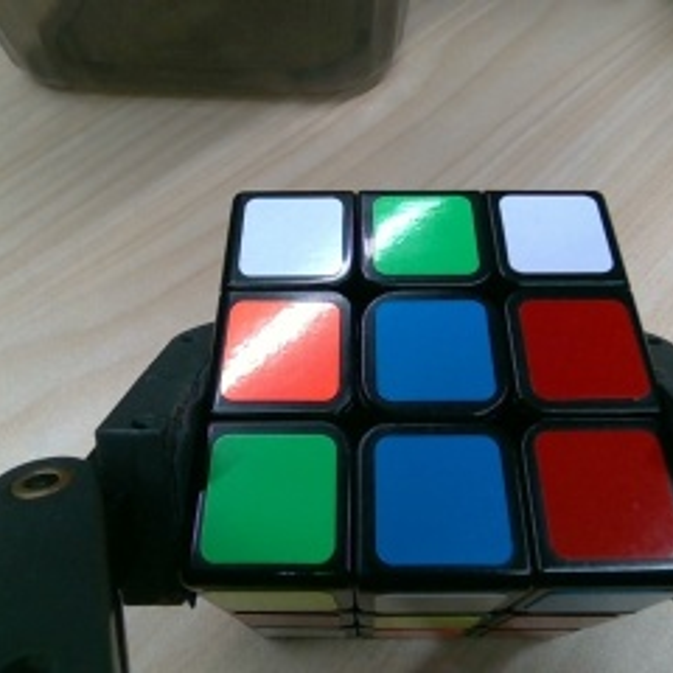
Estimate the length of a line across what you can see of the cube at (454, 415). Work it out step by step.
Real size ≈ 5.2 cm
Edges: (206, 415), (663, 415)
Size in the image = 663 - 206 = 457 px
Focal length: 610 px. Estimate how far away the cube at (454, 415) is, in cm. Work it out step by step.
Depth = focal length · real size / size in the image = 610 · 5.2 / 457 = 6.9 cm
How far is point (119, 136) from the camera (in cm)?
18.3
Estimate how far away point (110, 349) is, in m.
0.144
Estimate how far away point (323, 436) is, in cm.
6.8
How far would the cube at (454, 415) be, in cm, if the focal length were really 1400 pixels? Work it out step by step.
Depth = focal length · real size / size in the image = 1400 · 5.2 / 457 = 15.9 cm
